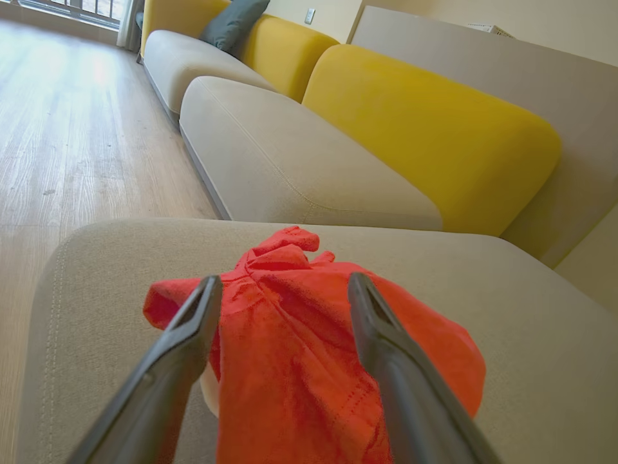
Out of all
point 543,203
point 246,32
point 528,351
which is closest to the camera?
point 528,351

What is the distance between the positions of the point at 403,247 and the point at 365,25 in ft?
5.57

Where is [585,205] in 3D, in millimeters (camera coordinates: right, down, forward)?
(825, -78, 998)

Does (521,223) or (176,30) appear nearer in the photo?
(521,223)

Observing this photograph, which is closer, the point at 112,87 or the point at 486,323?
the point at 486,323

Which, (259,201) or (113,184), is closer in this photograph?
(259,201)

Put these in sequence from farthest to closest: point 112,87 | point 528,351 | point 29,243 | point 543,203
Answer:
point 112,87
point 543,203
point 29,243
point 528,351

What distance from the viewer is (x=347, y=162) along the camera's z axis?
0.95 metres

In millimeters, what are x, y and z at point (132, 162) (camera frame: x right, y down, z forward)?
(-699, -278, 1204)

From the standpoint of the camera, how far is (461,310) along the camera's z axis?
0.48 metres

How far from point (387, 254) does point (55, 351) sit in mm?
452

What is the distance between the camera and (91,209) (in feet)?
2.95

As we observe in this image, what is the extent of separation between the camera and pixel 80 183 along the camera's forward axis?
97.8 centimetres

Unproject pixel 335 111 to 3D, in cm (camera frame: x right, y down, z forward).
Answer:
(11.6, -54.3, 144.2)

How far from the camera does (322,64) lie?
1559mm

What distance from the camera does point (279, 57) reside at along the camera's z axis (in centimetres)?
179.2

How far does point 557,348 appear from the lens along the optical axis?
1.629ft

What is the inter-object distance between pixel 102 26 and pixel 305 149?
304.1 cm

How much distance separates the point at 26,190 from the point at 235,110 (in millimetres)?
681

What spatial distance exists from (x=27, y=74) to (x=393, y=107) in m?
1.90

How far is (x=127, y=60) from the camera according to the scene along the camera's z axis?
95.80 inches

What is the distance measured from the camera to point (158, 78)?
171.9 centimetres

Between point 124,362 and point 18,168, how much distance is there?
108.4 cm
